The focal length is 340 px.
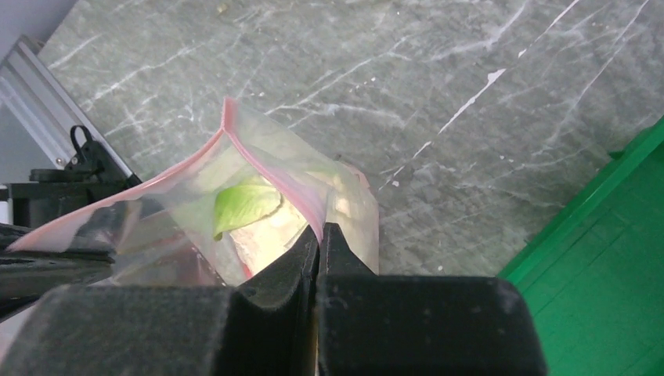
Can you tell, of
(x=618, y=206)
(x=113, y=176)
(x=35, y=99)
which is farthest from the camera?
(x=35, y=99)

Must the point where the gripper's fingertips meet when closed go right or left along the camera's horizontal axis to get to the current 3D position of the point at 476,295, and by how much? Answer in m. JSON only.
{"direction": "right", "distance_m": 0.019}

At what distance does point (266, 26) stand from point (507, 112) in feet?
1.028

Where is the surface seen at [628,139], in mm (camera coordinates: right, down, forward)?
(308, -50, 357)

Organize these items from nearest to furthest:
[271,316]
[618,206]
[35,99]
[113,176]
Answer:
[271,316] < [618,206] < [113,176] < [35,99]

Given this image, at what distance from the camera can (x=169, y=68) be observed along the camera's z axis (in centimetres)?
46.6

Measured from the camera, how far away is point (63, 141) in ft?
1.650

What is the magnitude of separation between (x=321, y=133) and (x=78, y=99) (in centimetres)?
37.7

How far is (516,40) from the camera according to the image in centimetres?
37.6

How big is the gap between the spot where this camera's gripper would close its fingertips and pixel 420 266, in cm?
28.4

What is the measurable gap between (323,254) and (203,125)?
0.410m

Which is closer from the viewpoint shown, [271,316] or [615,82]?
[271,316]

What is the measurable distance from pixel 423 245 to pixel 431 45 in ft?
0.768

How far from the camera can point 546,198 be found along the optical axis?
1.226 feet

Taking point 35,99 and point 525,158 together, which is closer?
point 525,158

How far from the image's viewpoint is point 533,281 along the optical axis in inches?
14.78

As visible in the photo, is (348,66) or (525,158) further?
(348,66)

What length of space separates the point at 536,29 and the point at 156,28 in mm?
484

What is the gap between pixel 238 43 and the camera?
44.4 cm

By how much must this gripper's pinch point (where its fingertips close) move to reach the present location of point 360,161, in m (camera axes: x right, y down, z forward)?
(0.033, -0.049, 0.266)

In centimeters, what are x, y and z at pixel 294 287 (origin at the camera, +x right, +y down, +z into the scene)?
(-1.0, 2.3, 7.6)

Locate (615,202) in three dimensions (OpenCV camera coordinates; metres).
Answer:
(0.295, 0.017, 0.358)

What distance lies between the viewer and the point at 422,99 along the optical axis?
398mm

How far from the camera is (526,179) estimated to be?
1.239ft

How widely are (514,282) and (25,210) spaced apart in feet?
1.597

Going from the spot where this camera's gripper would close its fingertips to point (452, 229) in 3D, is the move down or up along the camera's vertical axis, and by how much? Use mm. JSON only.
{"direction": "down", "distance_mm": 32}

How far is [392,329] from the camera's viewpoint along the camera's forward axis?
3.1cm
